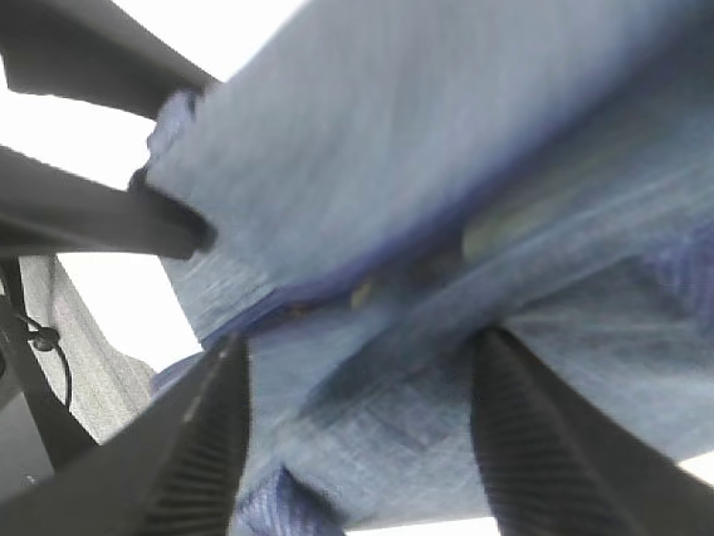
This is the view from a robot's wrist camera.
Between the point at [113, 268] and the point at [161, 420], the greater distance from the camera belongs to the point at [113, 268].
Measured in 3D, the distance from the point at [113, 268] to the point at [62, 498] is 17.6 inches.
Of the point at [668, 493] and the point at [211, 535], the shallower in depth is the point at [668, 493].
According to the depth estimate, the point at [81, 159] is 20.0 inches from the camera.
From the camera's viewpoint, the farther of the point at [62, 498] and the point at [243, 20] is the point at [243, 20].
